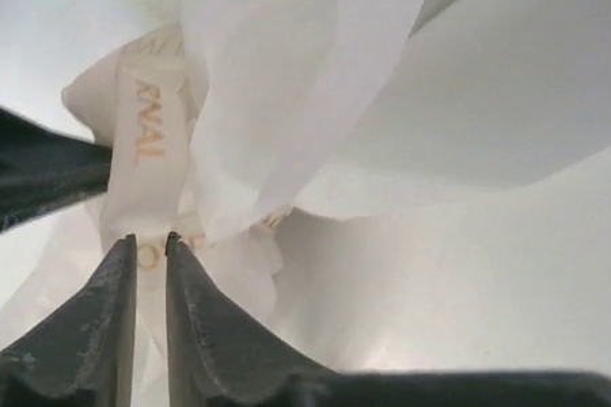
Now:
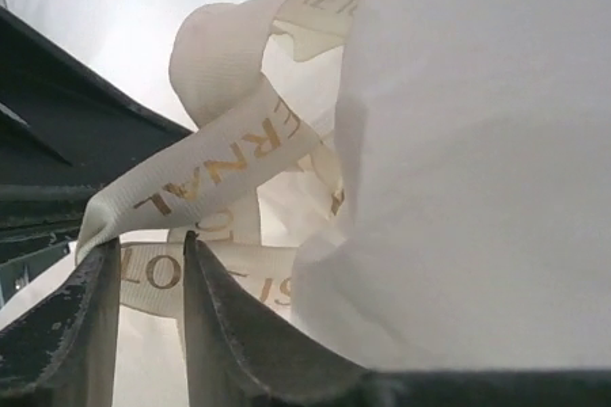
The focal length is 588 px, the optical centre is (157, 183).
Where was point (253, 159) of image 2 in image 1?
moved
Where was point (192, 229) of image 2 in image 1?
moved
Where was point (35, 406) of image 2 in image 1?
on the gripper
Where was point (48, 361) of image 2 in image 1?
on the gripper
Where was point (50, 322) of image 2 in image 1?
on the gripper
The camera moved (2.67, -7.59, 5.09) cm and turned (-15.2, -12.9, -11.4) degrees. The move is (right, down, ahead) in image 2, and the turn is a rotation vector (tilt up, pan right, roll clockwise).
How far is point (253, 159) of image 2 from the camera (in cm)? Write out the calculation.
Match in image 1: it moved, so can't triangulate
Depth by eye ≈ 14.4 cm
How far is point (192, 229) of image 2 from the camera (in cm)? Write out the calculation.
Match in image 1: it moved, so can't triangulate
Depth by eye ≈ 14.4 cm
